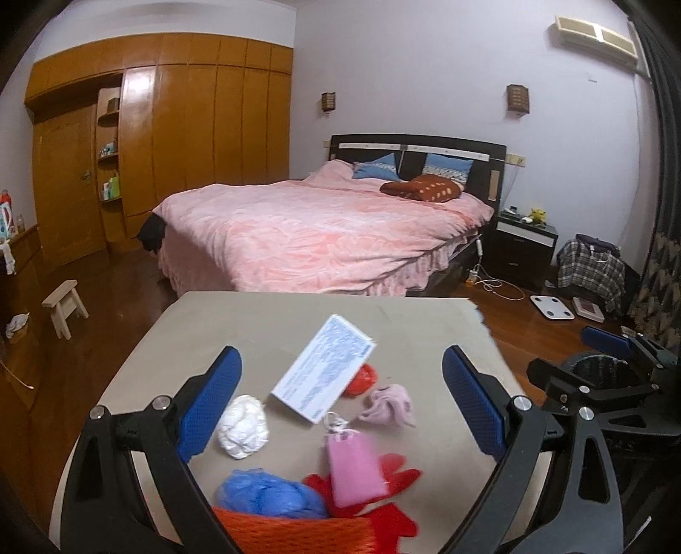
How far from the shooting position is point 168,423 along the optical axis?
6.1cm

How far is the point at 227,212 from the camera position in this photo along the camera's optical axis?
2.963ft

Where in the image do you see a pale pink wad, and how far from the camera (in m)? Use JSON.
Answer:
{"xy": [390, 404], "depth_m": 0.231}

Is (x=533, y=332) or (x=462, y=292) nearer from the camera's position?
(x=533, y=332)

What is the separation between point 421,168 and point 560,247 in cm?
142.1

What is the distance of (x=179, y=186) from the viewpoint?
241.3cm

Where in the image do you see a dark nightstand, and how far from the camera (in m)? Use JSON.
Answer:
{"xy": [525, 247], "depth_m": 1.521}

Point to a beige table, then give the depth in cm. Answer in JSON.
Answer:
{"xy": [404, 323], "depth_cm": 41.2}

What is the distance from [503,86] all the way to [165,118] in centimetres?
331.4

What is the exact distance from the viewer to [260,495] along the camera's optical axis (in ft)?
0.46

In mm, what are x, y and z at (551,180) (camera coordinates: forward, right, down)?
(1484, 1681, -803)

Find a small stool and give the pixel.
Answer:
[64, 305]

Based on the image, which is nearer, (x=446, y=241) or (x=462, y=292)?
(x=446, y=241)

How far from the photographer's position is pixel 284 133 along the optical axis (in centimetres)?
322.3

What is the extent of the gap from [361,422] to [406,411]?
1.97 inches

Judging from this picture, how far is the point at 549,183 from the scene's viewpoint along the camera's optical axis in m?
1.51

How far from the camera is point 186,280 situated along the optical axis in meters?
1.02

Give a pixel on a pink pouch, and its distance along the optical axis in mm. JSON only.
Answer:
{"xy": [354, 465], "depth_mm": 176}

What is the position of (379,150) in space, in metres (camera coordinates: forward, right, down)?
(2.415, 0.370, -1.316)

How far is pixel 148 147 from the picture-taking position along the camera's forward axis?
75.94 inches

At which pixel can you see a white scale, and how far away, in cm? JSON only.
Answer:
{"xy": [551, 307], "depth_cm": 134.8}

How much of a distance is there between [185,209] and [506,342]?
5.656ft

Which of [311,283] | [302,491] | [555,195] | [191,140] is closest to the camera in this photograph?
[302,491]
